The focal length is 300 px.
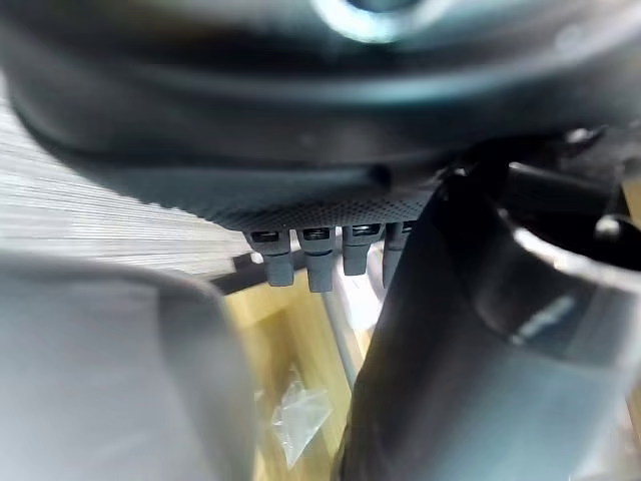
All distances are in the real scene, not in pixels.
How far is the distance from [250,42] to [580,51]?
0.046m

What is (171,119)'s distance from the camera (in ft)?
0.170

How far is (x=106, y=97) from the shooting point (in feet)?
0.162

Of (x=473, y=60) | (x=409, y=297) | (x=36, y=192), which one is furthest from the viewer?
(x=36, y=192)

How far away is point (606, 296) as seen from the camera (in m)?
0.044

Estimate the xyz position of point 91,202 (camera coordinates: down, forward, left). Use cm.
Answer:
(-5.5, 33.5, 26.7)

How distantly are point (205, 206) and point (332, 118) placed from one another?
0.042m

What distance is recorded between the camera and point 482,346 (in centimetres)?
5.4

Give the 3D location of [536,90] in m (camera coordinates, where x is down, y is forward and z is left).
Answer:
(-0.026, 0.048, -0.032)

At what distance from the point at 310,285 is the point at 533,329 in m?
0.119

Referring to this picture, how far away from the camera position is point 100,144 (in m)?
0.057

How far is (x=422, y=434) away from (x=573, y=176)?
0.191 feet

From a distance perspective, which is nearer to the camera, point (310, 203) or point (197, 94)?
point (197, 94)

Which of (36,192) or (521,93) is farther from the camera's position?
(36,192)

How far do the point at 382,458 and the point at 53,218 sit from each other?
372 millimetres

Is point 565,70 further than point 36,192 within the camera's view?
No

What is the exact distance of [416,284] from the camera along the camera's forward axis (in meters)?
0.064

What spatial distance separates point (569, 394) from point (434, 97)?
5.5 centimetres

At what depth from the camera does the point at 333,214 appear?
87mm

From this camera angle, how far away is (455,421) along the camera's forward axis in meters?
0.061

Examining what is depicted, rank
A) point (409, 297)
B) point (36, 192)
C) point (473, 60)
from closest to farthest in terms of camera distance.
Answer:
point (473, 60)
point (409, 297)
point (36, 192)

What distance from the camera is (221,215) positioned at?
8.2 cm

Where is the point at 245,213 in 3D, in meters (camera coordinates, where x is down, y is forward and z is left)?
(-0.011, 0.083, 0.024)
